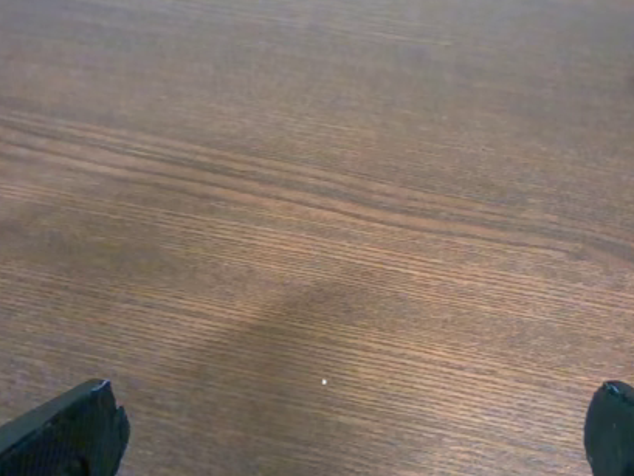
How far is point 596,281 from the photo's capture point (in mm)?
242

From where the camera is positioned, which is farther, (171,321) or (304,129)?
(304,129)

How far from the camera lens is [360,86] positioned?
13.16 inches

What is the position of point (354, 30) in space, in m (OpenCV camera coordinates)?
(0.029, -0.158, 0.375)

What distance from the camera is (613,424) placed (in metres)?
0.084

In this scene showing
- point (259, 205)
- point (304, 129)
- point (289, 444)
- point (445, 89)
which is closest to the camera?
point (289, 444)

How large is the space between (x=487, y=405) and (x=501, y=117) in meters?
0.190

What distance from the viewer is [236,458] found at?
0.196m

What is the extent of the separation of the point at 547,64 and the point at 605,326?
0.698ft

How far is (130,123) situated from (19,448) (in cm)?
26.7

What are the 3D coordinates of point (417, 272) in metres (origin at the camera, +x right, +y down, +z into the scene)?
(0.050, 0.017, 0.246)

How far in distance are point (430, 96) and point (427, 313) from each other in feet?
0.535

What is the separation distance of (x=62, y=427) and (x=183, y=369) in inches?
5.54

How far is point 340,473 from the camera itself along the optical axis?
193 millimetres

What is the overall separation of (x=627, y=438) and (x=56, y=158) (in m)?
0.299

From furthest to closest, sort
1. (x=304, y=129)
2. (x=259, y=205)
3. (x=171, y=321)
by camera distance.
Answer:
(x=304, y=129) > (x=259, y=205) > (x=171, y=321)

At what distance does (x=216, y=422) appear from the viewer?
0.204 m

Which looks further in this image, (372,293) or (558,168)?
(558,168)

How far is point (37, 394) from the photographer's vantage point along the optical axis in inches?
8.33

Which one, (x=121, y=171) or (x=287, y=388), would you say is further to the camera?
(x=121, y=171)

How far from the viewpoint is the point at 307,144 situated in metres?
0.299

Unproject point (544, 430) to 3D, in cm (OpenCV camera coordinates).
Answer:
(9.3, 7.9, 20.1)

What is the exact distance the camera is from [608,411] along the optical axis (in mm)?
86
